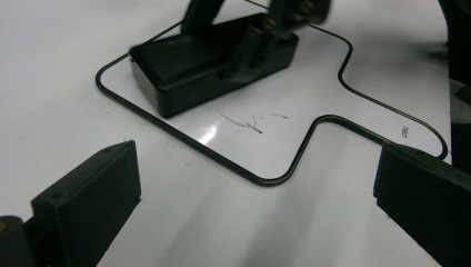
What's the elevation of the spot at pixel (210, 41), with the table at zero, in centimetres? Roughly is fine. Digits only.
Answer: 3
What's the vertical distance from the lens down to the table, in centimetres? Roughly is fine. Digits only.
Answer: 13
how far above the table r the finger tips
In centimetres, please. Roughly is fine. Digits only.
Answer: 4
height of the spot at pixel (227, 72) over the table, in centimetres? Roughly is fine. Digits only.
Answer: 3
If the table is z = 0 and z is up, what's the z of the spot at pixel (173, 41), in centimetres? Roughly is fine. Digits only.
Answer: 3
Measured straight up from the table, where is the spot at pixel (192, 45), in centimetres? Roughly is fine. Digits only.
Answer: 3
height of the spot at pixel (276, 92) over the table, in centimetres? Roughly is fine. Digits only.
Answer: 0
